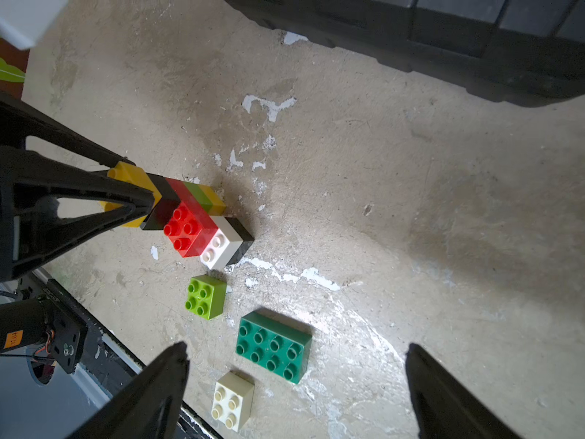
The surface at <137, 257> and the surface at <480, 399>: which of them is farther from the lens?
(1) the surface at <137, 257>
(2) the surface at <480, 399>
1
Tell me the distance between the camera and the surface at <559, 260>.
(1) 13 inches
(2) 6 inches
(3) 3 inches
2
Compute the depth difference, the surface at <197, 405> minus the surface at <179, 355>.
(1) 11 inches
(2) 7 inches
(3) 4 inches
2
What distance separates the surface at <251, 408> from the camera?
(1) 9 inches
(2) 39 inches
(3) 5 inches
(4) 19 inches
1
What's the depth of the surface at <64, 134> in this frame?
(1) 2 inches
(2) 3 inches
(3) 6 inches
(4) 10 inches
3
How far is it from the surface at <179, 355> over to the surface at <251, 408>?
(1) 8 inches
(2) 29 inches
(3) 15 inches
1
